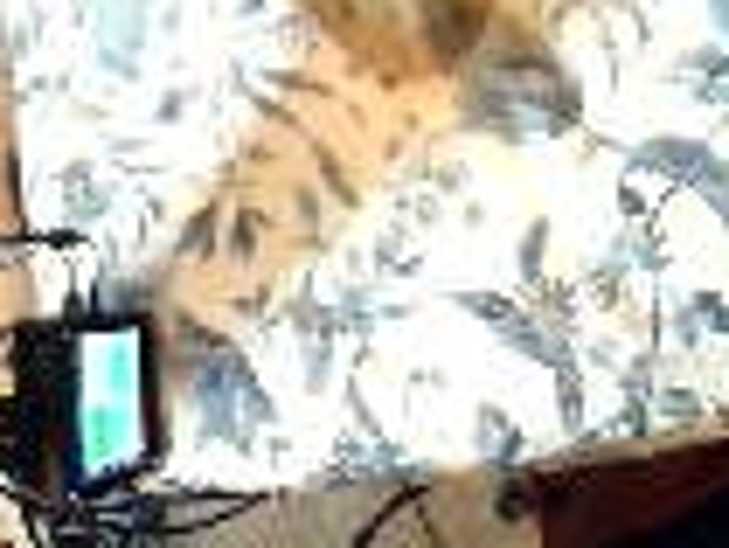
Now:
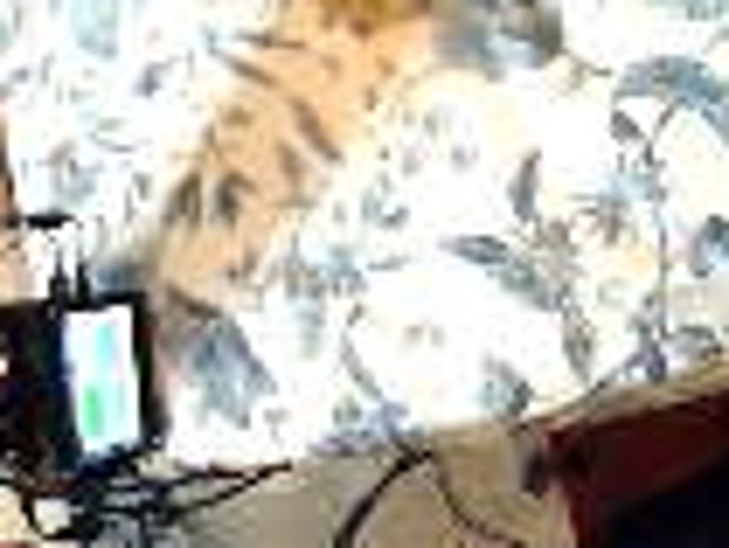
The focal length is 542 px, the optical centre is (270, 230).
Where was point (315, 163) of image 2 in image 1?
[333, 206]
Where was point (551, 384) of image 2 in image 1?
[542, 434]
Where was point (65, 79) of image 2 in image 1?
[84, 95]
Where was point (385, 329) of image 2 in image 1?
[389, 371]
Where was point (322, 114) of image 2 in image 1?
[343, 160]
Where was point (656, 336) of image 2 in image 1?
[642, 395]
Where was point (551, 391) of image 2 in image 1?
[542, 440]
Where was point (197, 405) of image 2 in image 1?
[198, 429]
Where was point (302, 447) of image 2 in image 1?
[299, 475]
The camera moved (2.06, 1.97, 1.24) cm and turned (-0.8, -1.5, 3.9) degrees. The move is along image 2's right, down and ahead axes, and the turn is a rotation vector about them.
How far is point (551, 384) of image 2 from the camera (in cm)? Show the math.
In image 1: (542, 434)
Lens distortion: too large to triangulate
Estimated depth ≈ 26.3 cm
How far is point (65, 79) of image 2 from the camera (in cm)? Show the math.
In image 1: (84, 95)
Lens distortion: too large to triangulate
Estimated depth ≈ 47.6 cm
